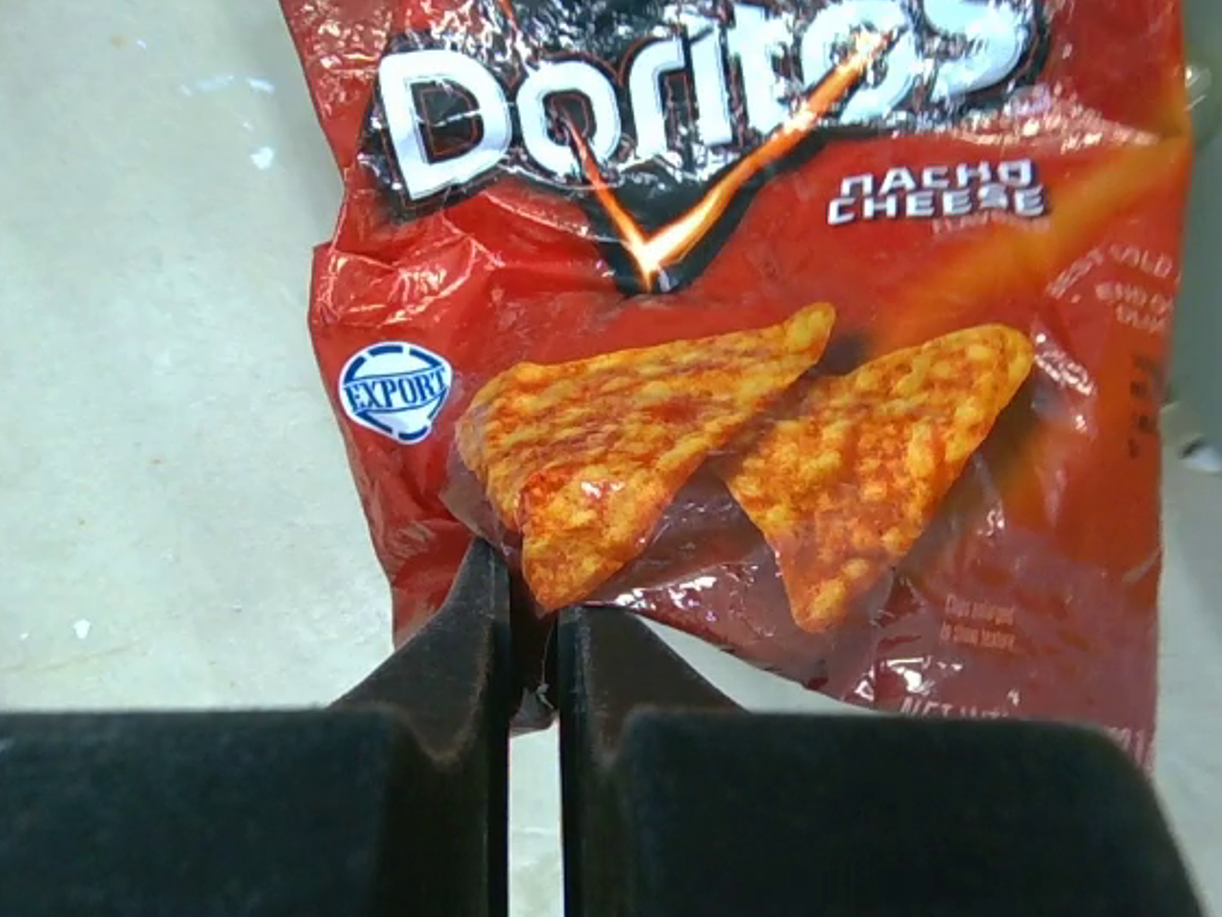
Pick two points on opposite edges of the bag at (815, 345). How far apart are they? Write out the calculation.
Real span ≈ 15.1 cm
Endpoints: (314, 345), (1166, 345)
Span in pixels = 1166 - 314 = 852 px
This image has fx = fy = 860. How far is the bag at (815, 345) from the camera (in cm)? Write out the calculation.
Distance from the camera = focal length · real span / span in pixels = 860 · 15.1 / 852 = 15.2 cm
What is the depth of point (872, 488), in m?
0.12
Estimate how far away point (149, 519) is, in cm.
27.7
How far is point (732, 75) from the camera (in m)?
0.17
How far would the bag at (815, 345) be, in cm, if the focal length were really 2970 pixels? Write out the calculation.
Distance from the camera = focal length · real span / span in pixels = 2970 · 15.1 / 852 = 52.6 cm
